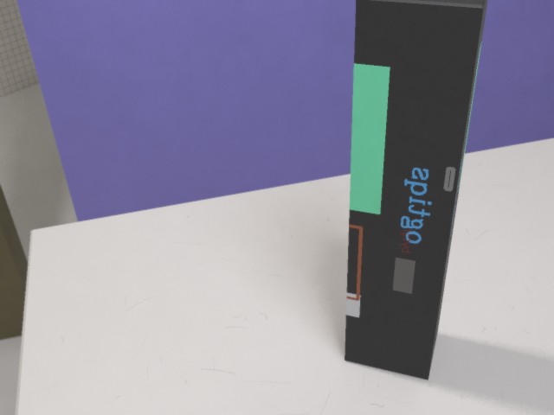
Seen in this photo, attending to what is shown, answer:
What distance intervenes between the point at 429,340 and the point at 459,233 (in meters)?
0.129

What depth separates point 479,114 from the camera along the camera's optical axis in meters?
0.847

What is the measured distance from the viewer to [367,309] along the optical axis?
0.312 metres

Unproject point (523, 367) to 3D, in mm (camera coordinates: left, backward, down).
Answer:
(-125, -331, 82)

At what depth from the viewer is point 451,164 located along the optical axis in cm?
25.3

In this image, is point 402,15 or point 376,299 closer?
point 402,15

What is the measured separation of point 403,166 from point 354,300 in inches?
3.18

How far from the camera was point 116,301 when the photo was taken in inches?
15.07

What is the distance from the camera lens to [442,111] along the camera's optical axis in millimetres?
241

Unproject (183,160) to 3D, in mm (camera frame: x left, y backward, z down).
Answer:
(111, -776, -56)

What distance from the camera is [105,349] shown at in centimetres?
35.3

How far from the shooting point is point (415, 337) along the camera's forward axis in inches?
12.30

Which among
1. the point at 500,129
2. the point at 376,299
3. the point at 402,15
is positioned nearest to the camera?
the point at 402,15

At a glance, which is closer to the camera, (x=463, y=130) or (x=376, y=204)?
(x=463, y=130)

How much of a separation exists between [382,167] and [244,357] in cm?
13.8

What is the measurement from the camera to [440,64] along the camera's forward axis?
0.231 m

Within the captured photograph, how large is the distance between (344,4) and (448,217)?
50.2 cm

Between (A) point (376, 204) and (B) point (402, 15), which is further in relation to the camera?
(A) point (376, 204)

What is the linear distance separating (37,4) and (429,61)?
0.517 metres

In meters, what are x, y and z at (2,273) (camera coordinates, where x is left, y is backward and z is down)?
(0.593, -1.407, 0.143)

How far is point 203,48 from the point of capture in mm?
704

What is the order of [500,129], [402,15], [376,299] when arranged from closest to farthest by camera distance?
[402,15], [376,299], [500,129]

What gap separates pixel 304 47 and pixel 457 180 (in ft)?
1.663
